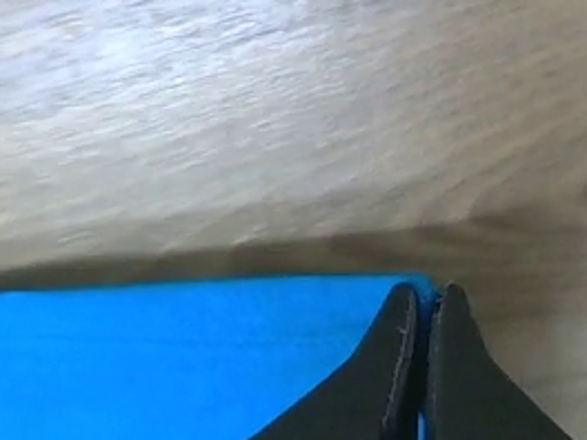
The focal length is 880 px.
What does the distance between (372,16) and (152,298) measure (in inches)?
2.98

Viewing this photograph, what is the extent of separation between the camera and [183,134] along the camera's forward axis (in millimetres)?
180

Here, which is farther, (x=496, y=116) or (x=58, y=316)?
(x=58, y=316)

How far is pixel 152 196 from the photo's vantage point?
7.35 inches

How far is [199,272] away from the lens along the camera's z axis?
0.189 meters

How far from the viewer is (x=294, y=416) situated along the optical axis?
9.4cm

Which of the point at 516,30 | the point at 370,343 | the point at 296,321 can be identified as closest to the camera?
the point at 370,343

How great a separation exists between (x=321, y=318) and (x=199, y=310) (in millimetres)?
26

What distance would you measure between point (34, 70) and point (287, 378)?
80mm

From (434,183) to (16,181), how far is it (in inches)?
3.47

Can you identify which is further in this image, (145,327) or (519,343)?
(145,327)

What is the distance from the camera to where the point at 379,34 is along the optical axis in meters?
0.161

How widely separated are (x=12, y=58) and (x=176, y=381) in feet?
0.242

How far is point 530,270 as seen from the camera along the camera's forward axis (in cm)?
16.7

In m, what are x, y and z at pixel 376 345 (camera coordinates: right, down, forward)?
(0.011, 0.016, 0.116)

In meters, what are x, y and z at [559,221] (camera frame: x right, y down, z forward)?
(0.051, 0.000, 0.162)

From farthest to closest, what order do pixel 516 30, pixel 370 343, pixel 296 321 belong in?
pixel 296 321, pixel 516 30, pixel 370 343

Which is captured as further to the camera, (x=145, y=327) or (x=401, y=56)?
(x=145, y=327)

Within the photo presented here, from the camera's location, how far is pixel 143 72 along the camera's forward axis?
17.8cm

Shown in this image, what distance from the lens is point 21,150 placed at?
192 mm

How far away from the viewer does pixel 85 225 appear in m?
0.194

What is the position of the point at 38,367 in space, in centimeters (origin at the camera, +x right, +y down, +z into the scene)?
(-5.4, 3.2, 20.5)

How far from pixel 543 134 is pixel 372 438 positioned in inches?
3.55
